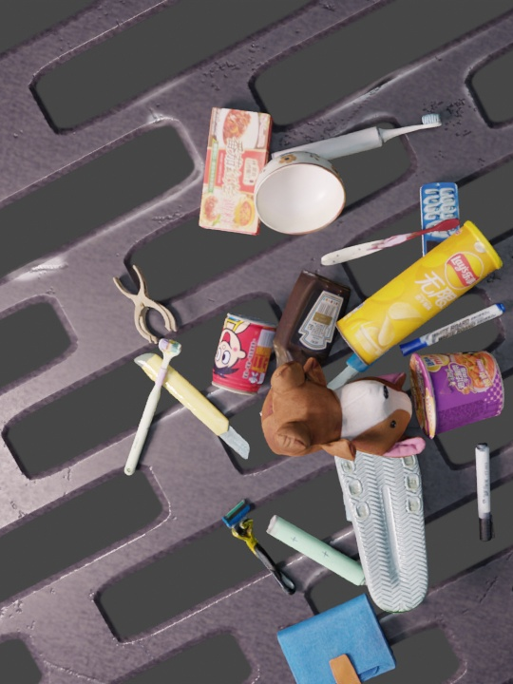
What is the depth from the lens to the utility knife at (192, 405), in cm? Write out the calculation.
Opposite edges: (140, 355), (250, 451)
Real size across the line of sight ≈ 19.0 cm
Apparent size = √((250 − 140)² + (451 − 355)²) = 146 px
Focal length ≈ 870 px
Distance from the camera = focal length × real size / apparent size = 870 × 19.0 / 146 = 113.2 cm
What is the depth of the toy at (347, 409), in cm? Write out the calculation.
Opposite edges: (262, 430), (424, 441)
Real size across the line of sight ≈ 19.8 cm
Apparent size = √((424 − 262)² + (441 − 430)²) = 162 px
Distance from the camera = focal length × real size / apparent size = 870 × 19.8 / 162 = 106.3 cm
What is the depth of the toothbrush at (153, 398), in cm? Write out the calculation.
Opposite edges: (168, 338), (132, 474)
Real size across the line of sight ≈ 18.2 cm
Apparent size = √((168 − 132)² + (474 − 338)²) = 141 px
Distance from the camera = focal length × real size / apparent size = 870 × 18.2 / 141 = 112.3 cm
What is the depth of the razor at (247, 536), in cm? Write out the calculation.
Opposite edges: (233, 507), (295, 592)
Real size across the line of sight ≈ 13.8 cm
Apparent size = √((295 − 233)² + (592 − 507)²) = 105 px
Distance from the camera = focal length × real size / apparent size = 870 × 13.8 / 105 = 114.3 cm
